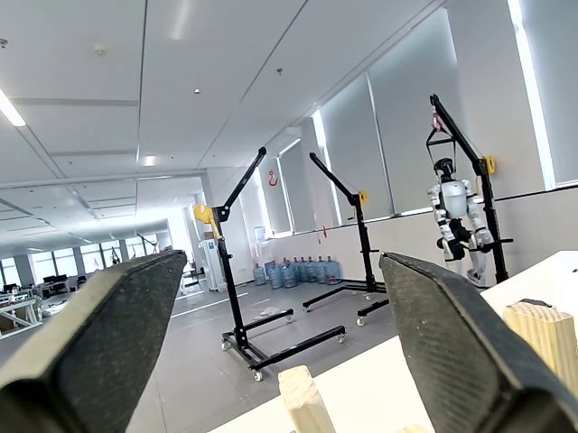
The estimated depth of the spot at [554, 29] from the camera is 1.83 m.
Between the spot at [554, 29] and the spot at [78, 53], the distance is 3.41 m.
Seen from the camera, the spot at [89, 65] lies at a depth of 2.17 m.
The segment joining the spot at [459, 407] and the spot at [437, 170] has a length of 2.32 m.
